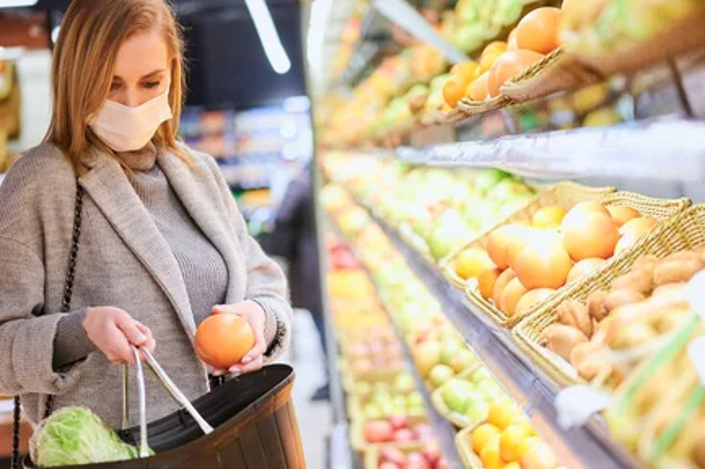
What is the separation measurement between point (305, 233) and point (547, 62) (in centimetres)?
540

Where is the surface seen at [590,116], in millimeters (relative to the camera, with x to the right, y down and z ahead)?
(387, -192, 1493)

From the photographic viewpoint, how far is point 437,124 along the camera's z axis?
3027 millimetres

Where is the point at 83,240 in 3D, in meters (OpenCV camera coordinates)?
(-0.57, 0.01, 1.92)

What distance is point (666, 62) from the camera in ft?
3.00

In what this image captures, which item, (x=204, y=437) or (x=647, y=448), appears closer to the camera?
(x=647, y=448)

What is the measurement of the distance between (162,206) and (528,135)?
0.86 m

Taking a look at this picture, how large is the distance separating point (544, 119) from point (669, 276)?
1.80 feet

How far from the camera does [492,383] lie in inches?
111

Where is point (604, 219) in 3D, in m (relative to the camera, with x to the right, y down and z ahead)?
(0.49, -0.03, 1.78)

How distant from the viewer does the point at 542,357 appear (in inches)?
54.4

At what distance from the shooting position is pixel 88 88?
186cm

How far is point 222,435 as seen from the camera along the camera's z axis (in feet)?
4.88

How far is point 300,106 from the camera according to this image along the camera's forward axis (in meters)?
14.6

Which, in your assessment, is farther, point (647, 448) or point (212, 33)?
point (212, 33)

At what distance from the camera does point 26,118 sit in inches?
230

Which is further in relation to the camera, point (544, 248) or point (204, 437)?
point (544, 248)

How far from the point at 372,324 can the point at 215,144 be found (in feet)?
28.1

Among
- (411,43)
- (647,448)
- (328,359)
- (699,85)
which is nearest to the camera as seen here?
(647,448)

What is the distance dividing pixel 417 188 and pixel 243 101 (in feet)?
35.4

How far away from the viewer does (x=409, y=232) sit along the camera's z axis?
3.42 metres

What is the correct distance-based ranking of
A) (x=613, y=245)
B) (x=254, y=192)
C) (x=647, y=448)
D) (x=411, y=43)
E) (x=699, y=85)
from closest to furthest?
1. (x=647, y=448)
2. (x=699, y=85)
3. (x=613, y=245)
4. (x=411, y=43)
5. (x=254, y=192)

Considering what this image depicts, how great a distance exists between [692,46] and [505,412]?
174 centimetres
